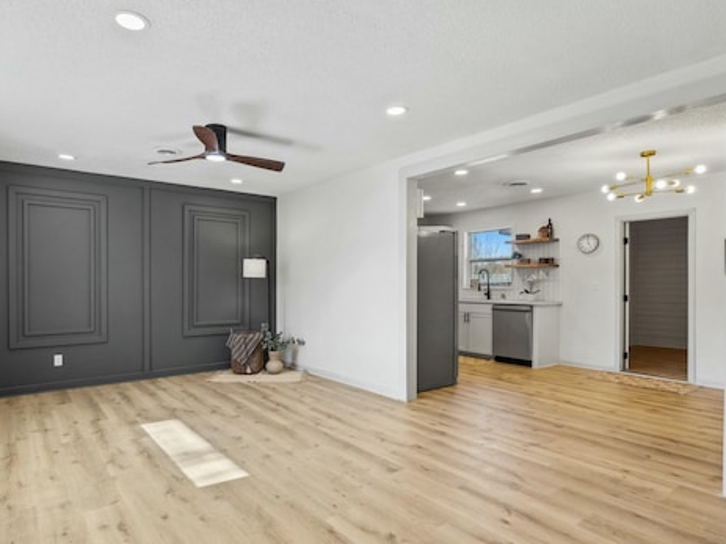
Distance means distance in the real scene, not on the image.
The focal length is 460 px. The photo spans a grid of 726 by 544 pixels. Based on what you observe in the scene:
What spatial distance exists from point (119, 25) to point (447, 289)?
4.19 meters

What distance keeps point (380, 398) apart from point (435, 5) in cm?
367

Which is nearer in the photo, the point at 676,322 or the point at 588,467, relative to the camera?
the point at 588,467

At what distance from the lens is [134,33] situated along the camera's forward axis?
2.41m

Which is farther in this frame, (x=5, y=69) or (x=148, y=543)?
(x=5, y=69)

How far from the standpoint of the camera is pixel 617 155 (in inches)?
198

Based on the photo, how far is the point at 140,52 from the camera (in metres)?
2.60

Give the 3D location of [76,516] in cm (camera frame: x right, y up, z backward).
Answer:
(-149, -127, -228)

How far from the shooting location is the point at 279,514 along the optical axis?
236cm

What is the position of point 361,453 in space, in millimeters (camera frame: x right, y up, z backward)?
(-19, -1293, -3247)

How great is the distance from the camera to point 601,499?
263 centimetres

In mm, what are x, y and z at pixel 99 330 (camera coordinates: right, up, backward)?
(-3172, -700, -5362)

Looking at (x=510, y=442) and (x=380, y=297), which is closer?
(x=510, y=442)

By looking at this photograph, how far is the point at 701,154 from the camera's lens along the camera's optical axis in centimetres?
498

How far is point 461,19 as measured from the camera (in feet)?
7.84

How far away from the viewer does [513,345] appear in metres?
7.08

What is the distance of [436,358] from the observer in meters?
5.37

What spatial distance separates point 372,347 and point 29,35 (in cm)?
396

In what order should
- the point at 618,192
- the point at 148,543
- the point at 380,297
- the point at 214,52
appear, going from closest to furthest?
the point at 148,543, the point at 214,52, the point at 380,297, the point at 618,192

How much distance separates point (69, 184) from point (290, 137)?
2.97m

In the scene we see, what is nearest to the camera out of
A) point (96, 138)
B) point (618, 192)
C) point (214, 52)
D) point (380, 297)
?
point (214, 52)

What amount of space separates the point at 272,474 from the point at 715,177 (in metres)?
6.06

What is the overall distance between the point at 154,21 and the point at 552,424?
4.11 m
